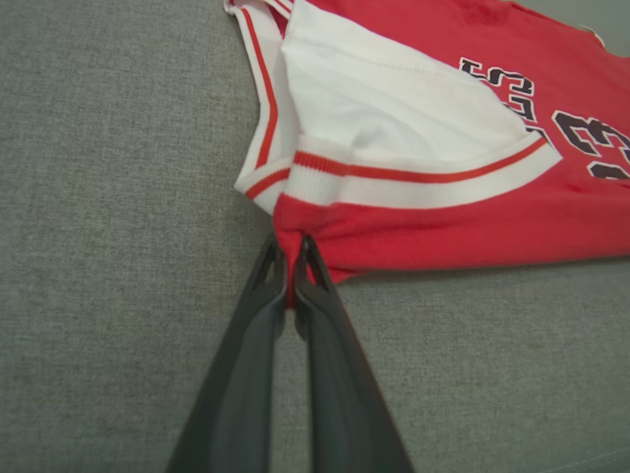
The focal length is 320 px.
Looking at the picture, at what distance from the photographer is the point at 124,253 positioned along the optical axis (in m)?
0.106

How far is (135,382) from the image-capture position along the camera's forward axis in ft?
0.324

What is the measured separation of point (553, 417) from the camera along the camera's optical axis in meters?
0.157

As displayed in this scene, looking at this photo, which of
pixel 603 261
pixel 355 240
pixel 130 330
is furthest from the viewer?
pixel 603 261

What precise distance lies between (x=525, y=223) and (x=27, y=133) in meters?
0.219

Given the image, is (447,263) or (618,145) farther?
(618,145)

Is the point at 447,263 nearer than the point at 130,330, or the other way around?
the point at 130,330

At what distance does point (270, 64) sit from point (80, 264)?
122 mm

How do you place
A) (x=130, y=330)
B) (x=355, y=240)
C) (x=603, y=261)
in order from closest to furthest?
(x=130, y=330), (x=355, y=240), (x=603, y=261)

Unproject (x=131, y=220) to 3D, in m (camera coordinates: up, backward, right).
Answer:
(0.006, -0.110, -0.066)

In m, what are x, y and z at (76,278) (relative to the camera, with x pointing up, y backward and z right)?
(-0.014, -0.098, -0.079)

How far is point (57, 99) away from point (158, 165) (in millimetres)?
49

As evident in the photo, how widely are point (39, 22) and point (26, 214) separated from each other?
0.309 ft

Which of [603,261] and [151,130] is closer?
[151,130]

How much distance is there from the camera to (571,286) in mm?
178

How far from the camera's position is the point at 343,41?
167 mm

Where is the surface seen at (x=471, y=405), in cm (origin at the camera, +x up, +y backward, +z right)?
(-7.1, -14.2, 6.5)

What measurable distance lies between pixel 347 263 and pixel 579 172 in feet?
0.560

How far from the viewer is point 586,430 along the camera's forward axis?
0.164m

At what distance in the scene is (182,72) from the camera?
0.138 meters

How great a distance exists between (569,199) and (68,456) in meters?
0.240

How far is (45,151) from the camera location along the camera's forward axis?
105mm

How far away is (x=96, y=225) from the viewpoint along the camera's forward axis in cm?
10.5
